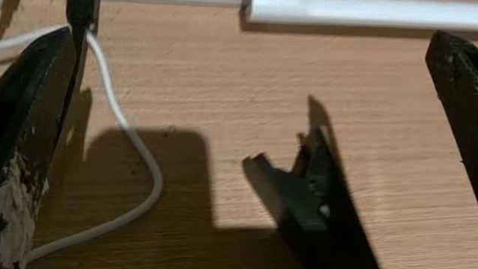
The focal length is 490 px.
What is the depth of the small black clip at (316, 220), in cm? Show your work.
Real size ≈ 2.8 cm
Endpoints: (282, 238), (353, 202)
Size in the image = √((353 - 282)² + (238 - 202)²) = 80 px
Depth = focal length × real size / size in the image = 490 × 2.8 / 80 = 17.1 cm
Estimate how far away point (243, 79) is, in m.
0.219
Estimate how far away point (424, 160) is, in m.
0.207
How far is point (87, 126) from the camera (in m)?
0.194
